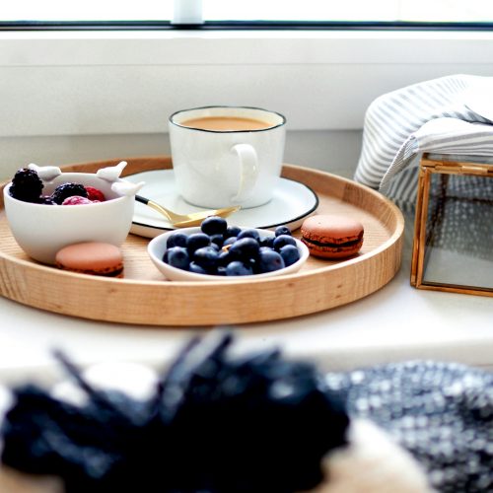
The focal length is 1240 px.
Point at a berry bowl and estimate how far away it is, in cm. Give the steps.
Pixel: (226, 253)
Edges: (149, 253), (307, 253)
Span in the image = 307 - 149 = 158 px
Physical span ~ 10.6 cm
Distance = focal length * physical span / span in the image = 1240 * 10.6 / 158 = 83.2 cm
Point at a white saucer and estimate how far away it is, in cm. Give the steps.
Pixel: (255, 217)
Edges: (135, 203), (315, 207)
Span in the image = sqrt((315 - 135)**2 + (207 - 203)**2) = 180 px
Physical span ~ 14.2 cm
Distance = focal length * physical span / span in the image = 1240 * 14.2 / 180 = 97.8 cm
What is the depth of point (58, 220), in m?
0.84
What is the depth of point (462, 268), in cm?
88.6
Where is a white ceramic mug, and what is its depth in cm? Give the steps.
Pixel: (227, 155)
Edges: (172, 155), (283, 154)
Span in the image = sqrt((283 - 172)**2 + (155 - 154)**2) = 111 px
Physical span ~ 8.6 cm
Distance = focal length * physical span / span in the image = 1240 * 8.6 / 111 = 96.1 cm
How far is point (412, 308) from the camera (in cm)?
85.5
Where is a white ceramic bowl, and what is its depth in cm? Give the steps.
Pixel: (192, 276)
Edges: (151, 258), (301, 264)
Span in the image = sqrt((301 - 151)**2 + (264 - 258)**2) = 150 px
Physical span ~ 10.2 cm
Distance = focal length * physical span / span in the image = 1240 * 10.2 / 150 = 84.3 cm
